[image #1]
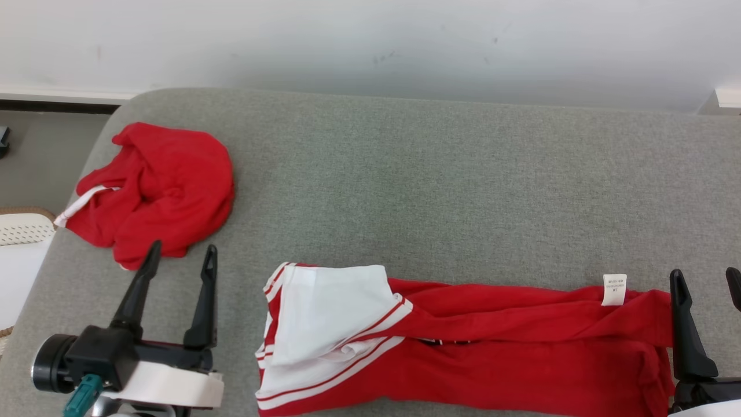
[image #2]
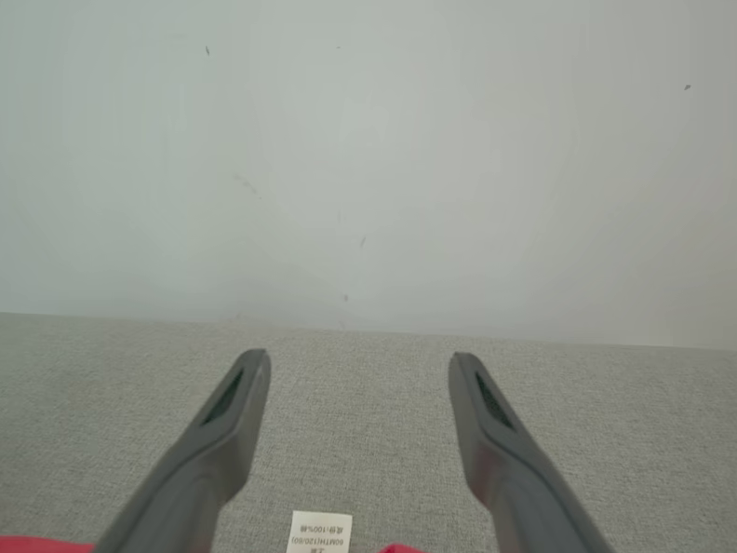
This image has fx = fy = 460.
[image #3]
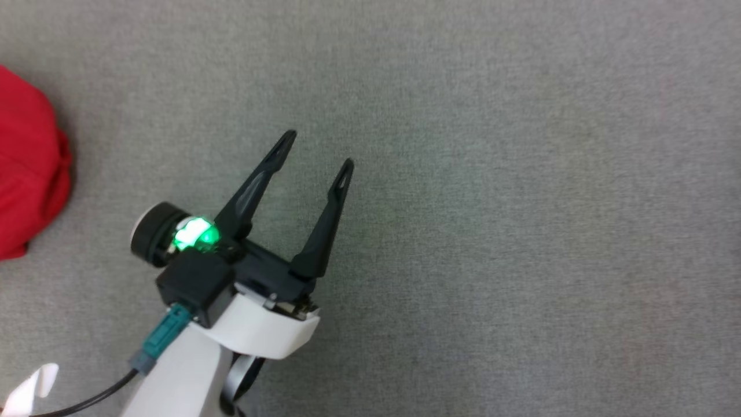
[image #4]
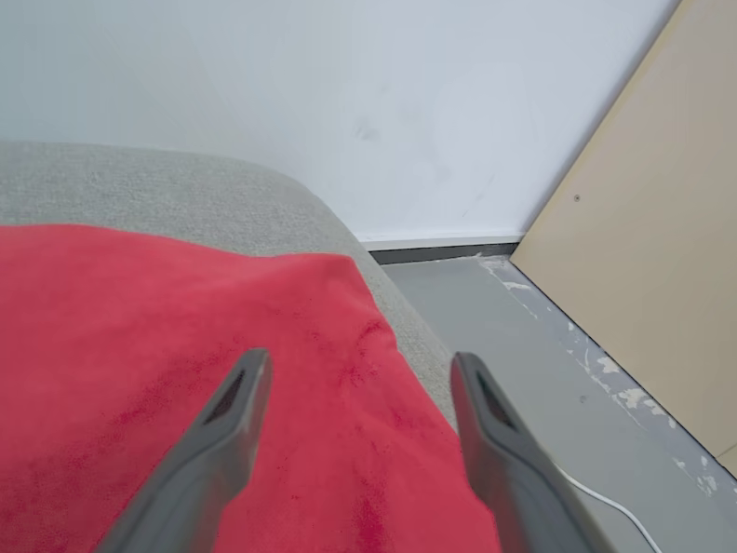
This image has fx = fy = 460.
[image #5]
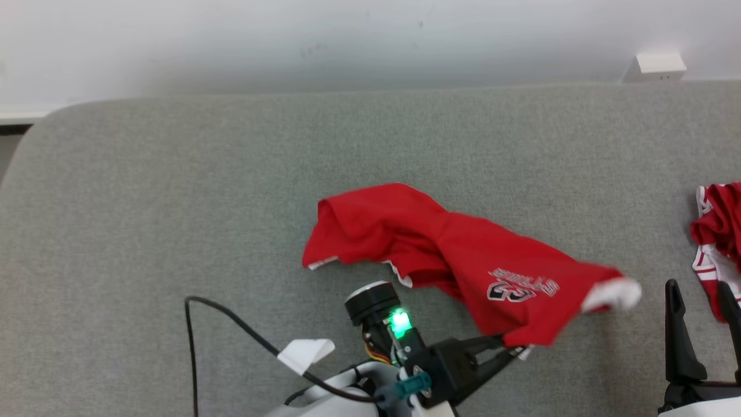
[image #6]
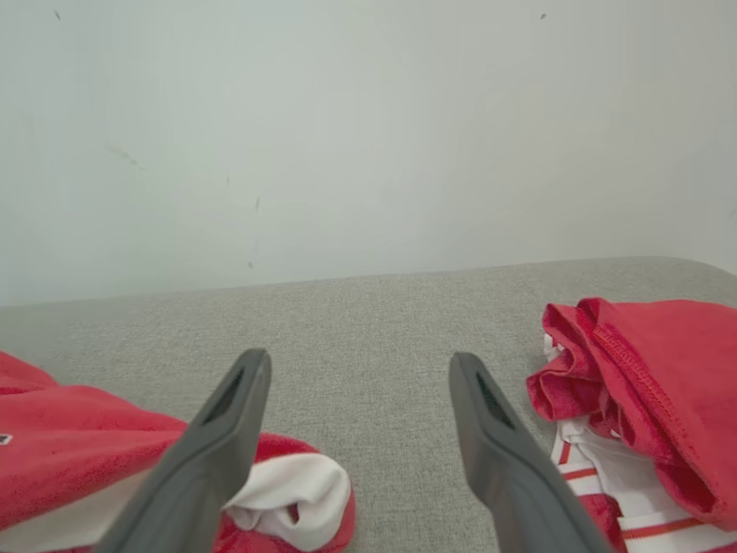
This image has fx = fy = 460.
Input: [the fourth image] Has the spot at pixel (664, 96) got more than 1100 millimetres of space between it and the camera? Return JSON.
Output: {"value": false}
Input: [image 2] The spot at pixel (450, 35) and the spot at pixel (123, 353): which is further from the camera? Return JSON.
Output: {"value": "spot at pixel (450, 35)"}
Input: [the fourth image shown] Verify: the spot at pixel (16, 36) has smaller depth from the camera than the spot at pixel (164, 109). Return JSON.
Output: {"value": true}
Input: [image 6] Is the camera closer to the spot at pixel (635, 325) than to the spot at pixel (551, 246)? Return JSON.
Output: {"value": true}
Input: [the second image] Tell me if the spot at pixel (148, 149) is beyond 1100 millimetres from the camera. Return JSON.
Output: {"value": false}
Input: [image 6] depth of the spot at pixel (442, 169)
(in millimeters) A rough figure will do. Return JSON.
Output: {"value_mm": 635}
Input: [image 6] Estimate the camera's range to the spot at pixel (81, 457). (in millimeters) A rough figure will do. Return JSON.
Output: {"value_mm": 123}
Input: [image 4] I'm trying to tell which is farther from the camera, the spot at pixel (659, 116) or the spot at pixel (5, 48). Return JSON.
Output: {"value": "spot at pixel (659, 116)"}
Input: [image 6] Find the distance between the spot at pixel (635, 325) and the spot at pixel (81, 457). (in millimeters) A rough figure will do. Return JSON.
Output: {"value_mm": 235}
